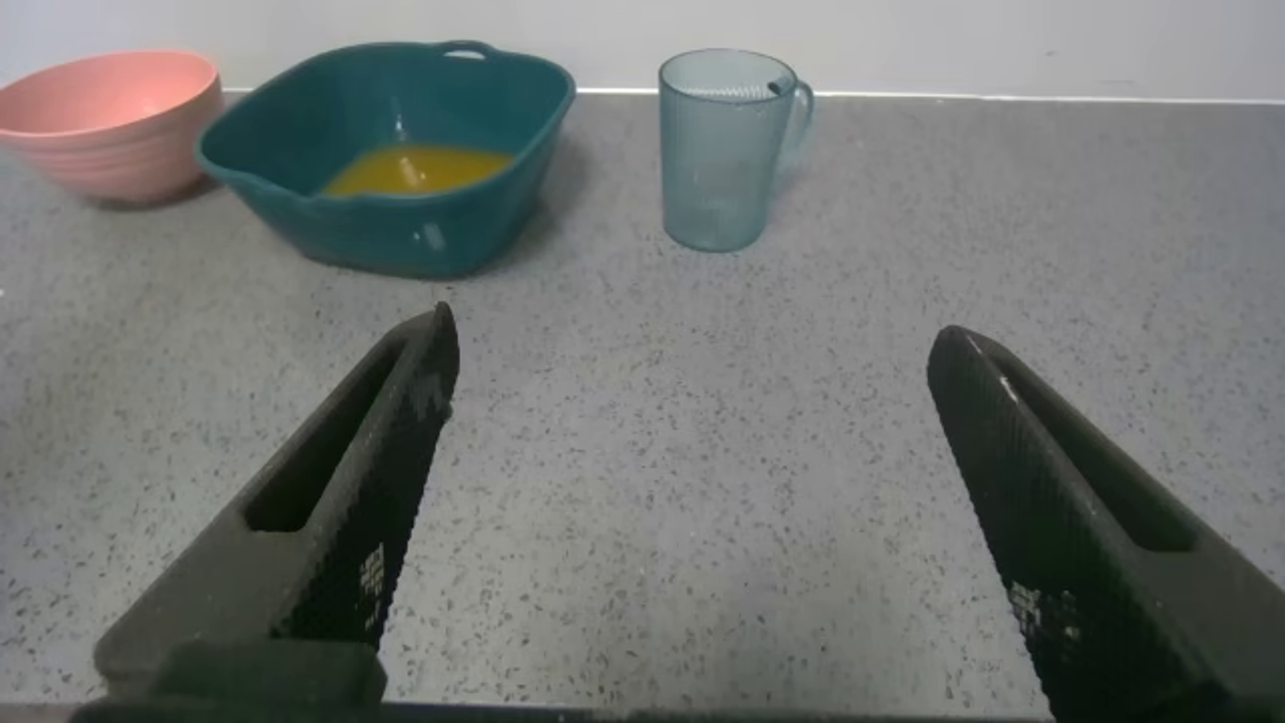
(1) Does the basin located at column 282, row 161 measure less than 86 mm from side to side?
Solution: No
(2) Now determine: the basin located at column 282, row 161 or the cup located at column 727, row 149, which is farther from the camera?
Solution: basin
